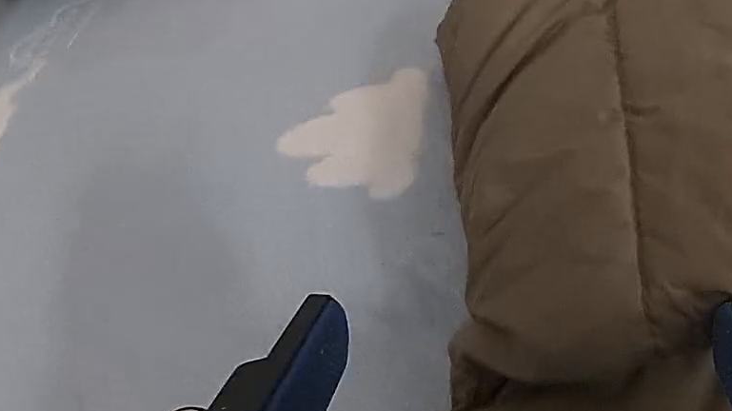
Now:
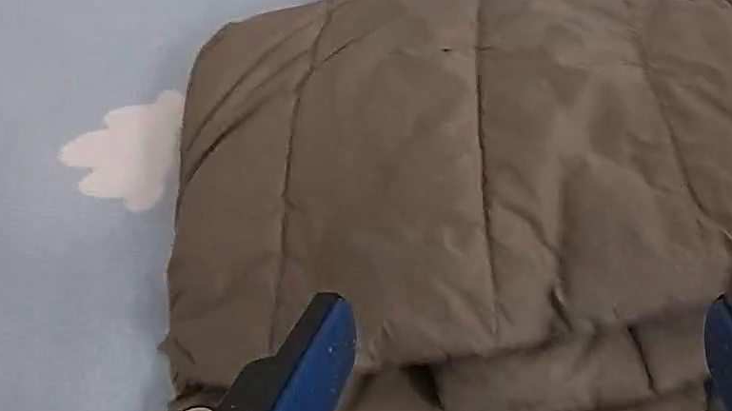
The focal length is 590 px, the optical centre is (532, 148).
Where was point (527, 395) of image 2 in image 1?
out of view
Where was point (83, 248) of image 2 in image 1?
[316, 244]
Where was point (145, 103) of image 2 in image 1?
[377, 83]
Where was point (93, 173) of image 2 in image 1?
[323, 161]
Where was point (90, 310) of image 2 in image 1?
hidden
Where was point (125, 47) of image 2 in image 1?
[344, 29]
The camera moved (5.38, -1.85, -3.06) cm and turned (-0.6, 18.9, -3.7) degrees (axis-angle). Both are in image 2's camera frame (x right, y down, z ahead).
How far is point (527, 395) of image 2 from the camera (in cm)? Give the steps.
In image 1: out of view, so can't triangulate
Depth by eye ~ 17.7 cm
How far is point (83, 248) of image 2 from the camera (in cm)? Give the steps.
In image 1: (316, 244)
Lens distortion: too large to triangulate
Depth by eye ~ 21.5 cm
